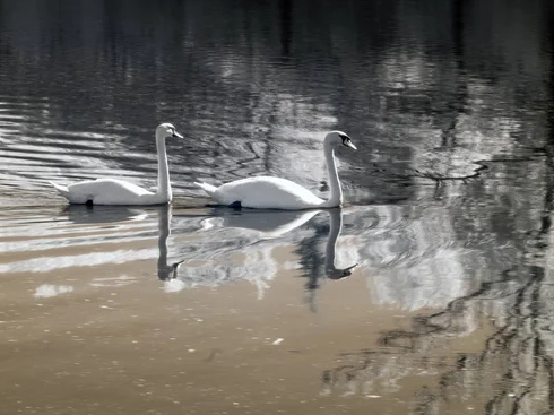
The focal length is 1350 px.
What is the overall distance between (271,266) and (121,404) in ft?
10.9

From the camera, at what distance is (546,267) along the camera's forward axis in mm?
10710

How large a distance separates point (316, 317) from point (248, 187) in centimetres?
372

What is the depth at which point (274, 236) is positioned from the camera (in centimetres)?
1173

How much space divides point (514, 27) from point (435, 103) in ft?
45.9

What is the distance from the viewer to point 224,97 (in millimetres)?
21097

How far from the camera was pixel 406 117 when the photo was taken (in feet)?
62.8

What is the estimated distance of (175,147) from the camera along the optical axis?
16.1 meters

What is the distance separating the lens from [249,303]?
9440mm

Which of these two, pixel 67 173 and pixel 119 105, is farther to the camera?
pixel 119 105

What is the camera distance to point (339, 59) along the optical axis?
2696cm

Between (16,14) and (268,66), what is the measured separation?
1606 cm

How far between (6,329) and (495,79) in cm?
1619

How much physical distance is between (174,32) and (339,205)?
69.8 feet

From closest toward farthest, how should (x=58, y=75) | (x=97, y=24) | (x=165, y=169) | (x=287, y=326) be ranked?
(x=287, y=326), (x=165, y=169), (x=58, y=75), (x=97, y=24)

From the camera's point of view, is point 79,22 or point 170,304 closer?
point 170,304

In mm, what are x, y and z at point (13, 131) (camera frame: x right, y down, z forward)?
(-3346, -960, 17070)

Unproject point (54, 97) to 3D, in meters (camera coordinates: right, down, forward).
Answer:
(-3.44, -1.70, 20.88)

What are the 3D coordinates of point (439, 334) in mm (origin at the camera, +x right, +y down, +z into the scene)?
(1055, 823, 8776)

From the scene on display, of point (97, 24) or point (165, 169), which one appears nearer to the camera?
point (165, 169)

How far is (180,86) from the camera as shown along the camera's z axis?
22.5 meters

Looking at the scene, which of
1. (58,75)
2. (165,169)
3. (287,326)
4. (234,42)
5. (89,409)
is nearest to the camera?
(89,409)

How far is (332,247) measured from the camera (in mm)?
11380
